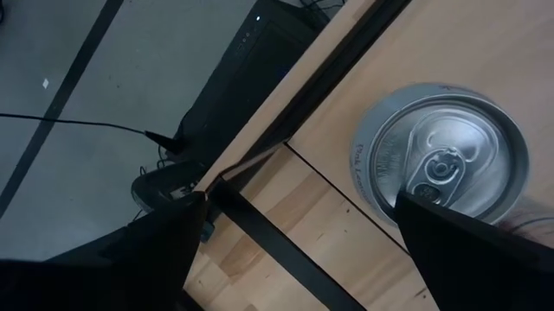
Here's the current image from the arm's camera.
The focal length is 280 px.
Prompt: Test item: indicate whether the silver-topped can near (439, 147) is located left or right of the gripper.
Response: right

